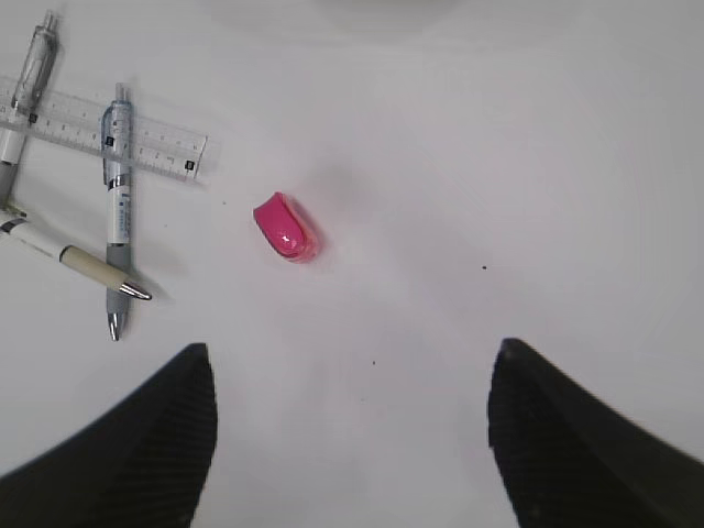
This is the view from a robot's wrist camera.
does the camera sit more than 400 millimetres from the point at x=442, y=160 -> no
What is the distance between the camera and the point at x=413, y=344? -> roughly 300 millimetres
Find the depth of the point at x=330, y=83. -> roughly 311 millimetres
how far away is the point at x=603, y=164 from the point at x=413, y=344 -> roughly 141 millimetres
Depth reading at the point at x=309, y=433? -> roughly 304 millimetres
